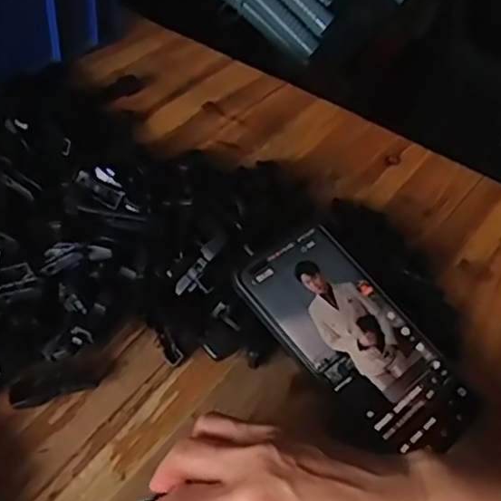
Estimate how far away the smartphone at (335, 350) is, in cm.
40.1
